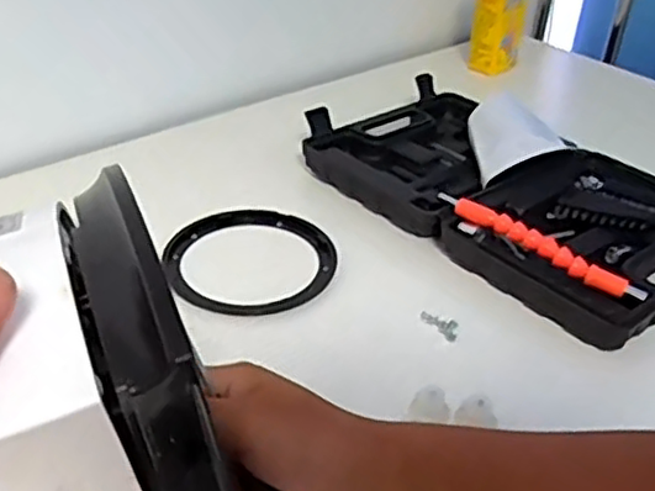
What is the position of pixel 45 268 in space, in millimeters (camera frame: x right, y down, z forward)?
(-76, 6, 203)

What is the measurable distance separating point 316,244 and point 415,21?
56.0 centimetres

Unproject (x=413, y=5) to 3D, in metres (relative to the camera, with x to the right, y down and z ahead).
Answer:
(0.119, -0.331, 1.057)

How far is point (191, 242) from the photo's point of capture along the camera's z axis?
0.631m

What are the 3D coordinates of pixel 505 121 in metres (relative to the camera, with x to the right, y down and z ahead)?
(0.162, -0.113, 0.702)

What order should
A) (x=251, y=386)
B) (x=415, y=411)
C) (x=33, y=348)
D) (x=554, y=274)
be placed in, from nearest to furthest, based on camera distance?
(x=33, y=348) → (x=251, y=386) → (x=415, y=411) → (x=554, y=274)

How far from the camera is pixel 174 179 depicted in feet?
2.437

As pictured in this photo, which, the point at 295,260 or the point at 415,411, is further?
the point at 295,260

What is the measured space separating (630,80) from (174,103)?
2.228 feet

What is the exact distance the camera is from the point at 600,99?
103.7cm

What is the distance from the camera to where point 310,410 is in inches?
14.13

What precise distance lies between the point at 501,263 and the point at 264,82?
73.7 centimetres

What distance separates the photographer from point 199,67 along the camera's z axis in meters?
1.197

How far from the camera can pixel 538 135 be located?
0.695 metres

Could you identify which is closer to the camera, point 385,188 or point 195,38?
point 385,188

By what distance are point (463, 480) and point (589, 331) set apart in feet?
0.733

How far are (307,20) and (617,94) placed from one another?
1.475 feet

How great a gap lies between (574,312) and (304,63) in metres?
0.752

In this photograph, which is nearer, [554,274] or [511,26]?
[554,274]

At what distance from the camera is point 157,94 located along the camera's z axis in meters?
1.211

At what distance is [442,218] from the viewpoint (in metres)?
0.619

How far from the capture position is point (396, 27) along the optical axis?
109.1 cm

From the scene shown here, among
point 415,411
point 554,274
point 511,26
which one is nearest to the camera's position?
point 415,411
